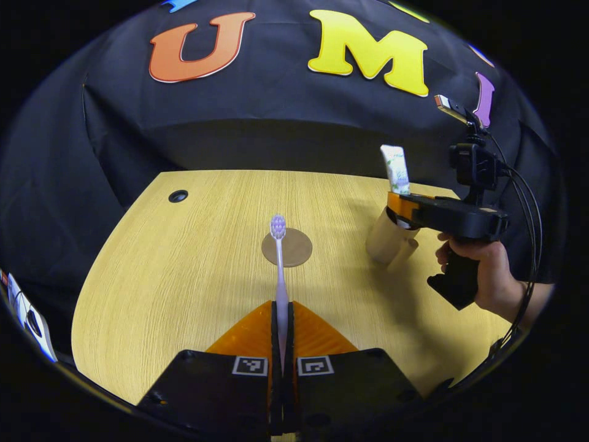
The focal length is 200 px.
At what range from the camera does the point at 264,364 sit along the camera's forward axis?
0.204 ft

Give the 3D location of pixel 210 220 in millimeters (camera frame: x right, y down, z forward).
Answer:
(-177, -1, 386)

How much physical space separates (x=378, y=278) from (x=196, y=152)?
2.014 feet

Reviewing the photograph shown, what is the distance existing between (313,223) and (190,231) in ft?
0.843

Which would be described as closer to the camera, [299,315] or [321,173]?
[299,315]

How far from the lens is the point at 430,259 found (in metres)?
0.355

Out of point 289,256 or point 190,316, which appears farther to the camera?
point 289,256

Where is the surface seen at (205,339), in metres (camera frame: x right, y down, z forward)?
(-0.122, 0.189, 0.208)

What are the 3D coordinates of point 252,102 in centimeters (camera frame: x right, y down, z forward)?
(-10.9, -36.5, 43.4)

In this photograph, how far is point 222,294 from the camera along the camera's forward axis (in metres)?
0.268

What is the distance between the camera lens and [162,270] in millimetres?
280

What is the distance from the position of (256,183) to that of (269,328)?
0.459 m

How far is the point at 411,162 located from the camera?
0.568 m

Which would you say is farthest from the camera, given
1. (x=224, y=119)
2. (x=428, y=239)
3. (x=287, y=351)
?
(x=224, y=119)

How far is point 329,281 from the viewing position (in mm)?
306

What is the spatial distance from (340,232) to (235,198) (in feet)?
0.848

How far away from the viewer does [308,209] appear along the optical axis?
0.442m

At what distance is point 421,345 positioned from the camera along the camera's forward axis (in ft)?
0.686

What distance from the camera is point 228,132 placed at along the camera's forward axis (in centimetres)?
48.6

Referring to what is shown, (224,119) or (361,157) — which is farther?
(361,157)

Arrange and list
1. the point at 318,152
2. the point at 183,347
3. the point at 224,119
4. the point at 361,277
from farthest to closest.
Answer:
the point at 318,152 → the point at 224,119 → the point at 361,277 → the point at 183,347

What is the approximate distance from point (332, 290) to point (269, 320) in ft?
0.672

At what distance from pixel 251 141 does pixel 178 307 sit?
0.502 metres
